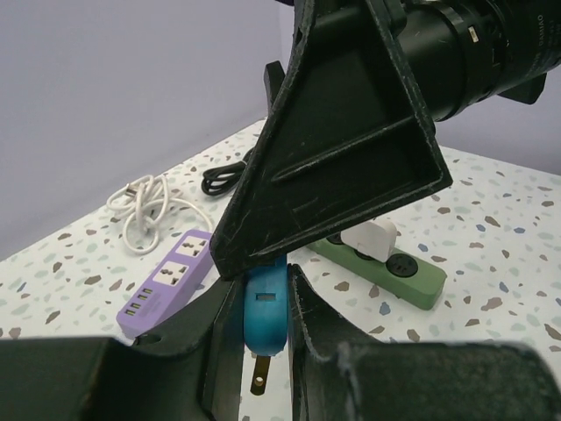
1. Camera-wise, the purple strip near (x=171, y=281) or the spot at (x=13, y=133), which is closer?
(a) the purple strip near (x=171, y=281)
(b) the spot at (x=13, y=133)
(a)
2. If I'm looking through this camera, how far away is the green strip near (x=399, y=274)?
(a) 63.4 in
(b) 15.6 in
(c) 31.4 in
(b)
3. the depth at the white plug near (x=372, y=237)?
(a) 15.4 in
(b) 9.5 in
(a)
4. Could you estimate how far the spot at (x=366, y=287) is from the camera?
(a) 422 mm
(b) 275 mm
(a)
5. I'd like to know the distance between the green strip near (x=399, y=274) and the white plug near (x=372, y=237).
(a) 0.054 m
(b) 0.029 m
(a)
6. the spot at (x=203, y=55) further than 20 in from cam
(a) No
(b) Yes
(b)
